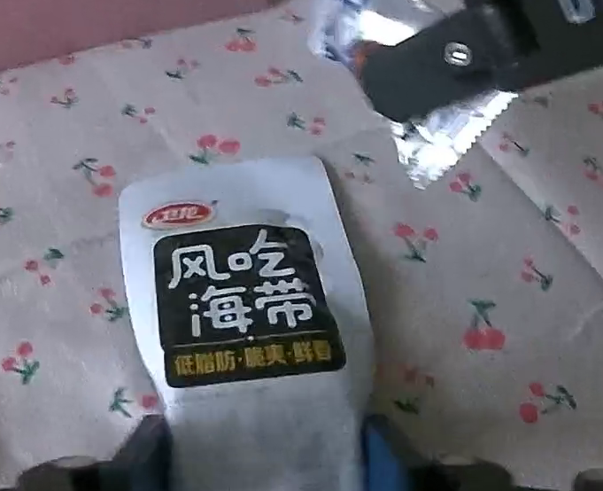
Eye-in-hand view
Prompt: how far away is the spot at 203,246 from the camera in this shot
(A) 17 cm
(B) 12 cm
Response: A

Prompt: Identify whichever of the spot at 73,220 and the spot at 50,58 lies farther from the camera.
(A) the spot at 50,58
(B) the spot at 73,220
Response: A

Prompt: How far does the camera sit from the spot at 102,400?
(A) 16 cm
(B) 11 cm
(C) 23 cm
(D) 8 cm
Response: A

Prompt: How far are the spot at 203,246 and the spot at 73,220 from each other (cm)? Round it.
Response: 5 cm

Prompt: Which of these is closer to the viewer: the spot at 540,374 or the spot at 328,83?
(A) the spot at 328,83
(B) the spot at 540,374
Response: B

Prompt: Where along the depth axis is the spot at 77,34, counting from the camera?
(A) 47 cm
(B) 25 cm
Response: B

